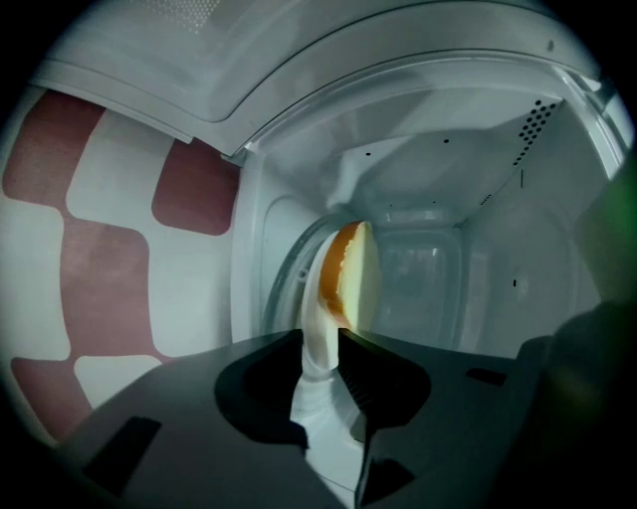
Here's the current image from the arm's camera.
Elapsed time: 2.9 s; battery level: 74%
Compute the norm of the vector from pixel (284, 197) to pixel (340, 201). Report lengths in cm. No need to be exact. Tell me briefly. A straight line from pixel (284, 197) to pixel (340, 201) would be 8 centimeters long.
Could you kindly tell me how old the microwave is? Sorry, the photo can't show that.
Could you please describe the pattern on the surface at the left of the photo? It has a checkered pattern of reddish and whitish patches.
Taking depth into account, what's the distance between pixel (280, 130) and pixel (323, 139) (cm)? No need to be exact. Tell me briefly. The 3D distance between pixel (280, 130) and pixel (323, 139) comes to 3 centimeters.
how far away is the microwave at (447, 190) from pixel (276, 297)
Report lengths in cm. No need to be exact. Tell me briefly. The distance of pixel (276, 297) from the microwave at (447, 190) is about 22 centimeters.
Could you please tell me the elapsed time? The elapsed time is 2.9 s.
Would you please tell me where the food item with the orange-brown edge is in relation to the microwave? The food item is inside the open microwave.
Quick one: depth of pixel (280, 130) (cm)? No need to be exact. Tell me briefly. Pixel (280, 130) is at a depth of 8 centimeters.
